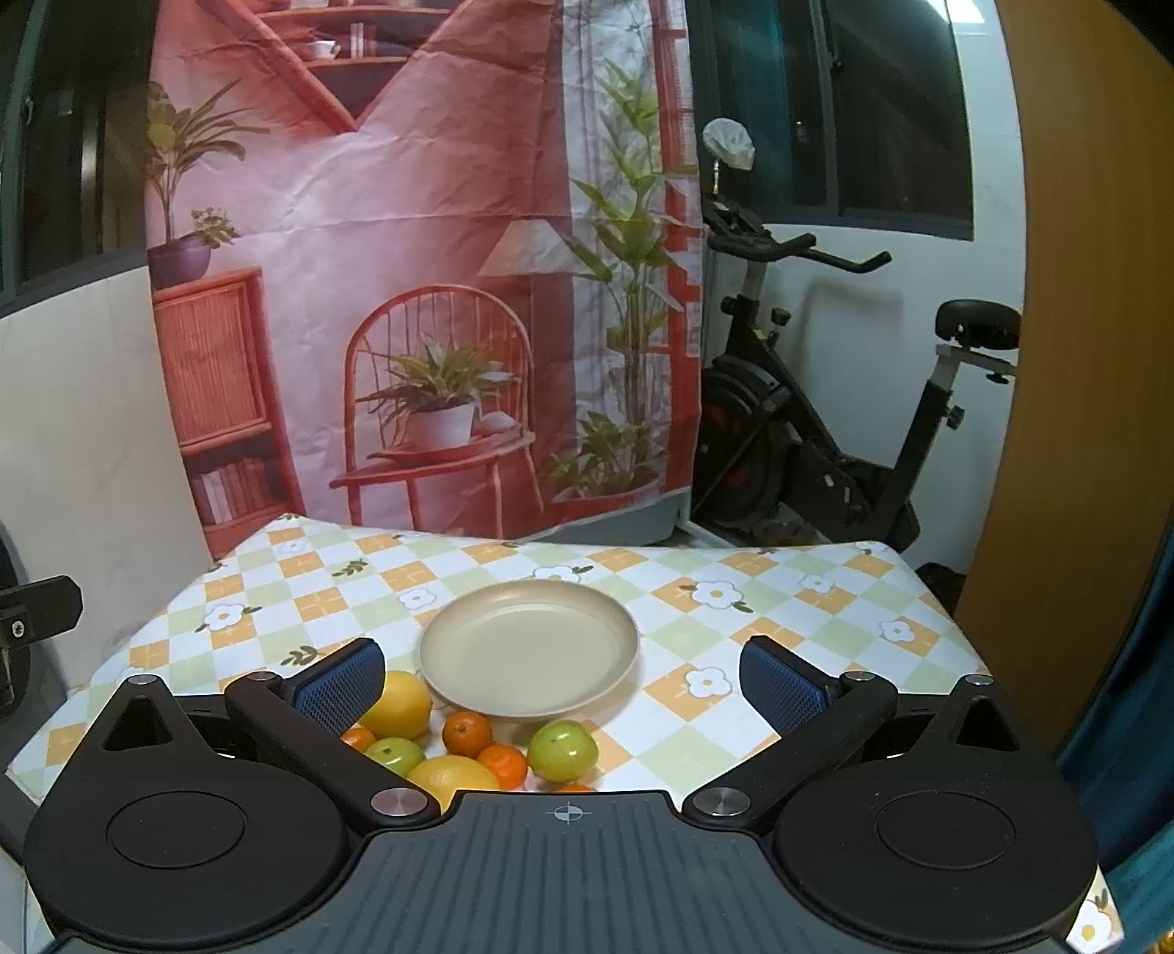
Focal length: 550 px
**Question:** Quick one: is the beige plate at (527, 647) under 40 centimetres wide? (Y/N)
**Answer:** Y

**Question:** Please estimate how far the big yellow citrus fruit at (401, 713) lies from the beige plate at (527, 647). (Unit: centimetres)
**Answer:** 15.4 centimetres

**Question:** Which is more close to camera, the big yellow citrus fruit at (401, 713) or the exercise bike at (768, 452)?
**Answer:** the big yellow citrus fruit

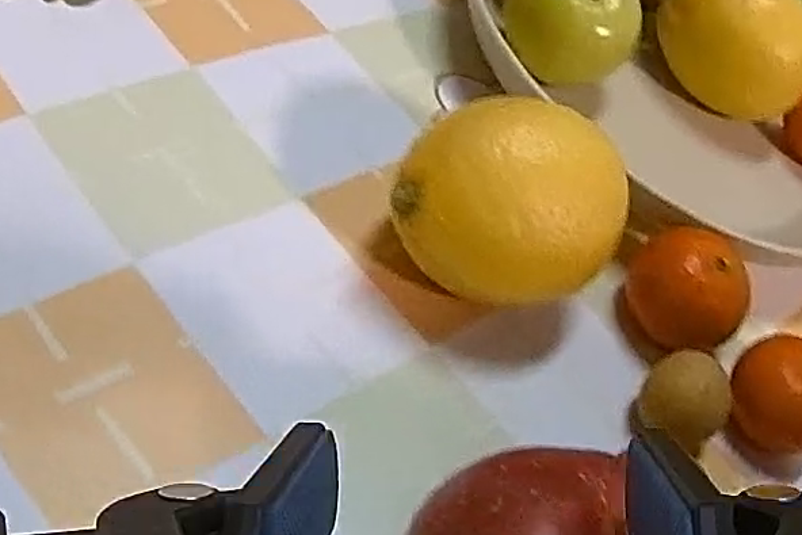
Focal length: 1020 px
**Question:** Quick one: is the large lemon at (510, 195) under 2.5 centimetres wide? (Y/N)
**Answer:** N

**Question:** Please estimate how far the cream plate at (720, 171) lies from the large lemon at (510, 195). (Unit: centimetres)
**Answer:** 15.2 centimetres

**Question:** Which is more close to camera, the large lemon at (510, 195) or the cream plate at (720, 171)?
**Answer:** the large lemon

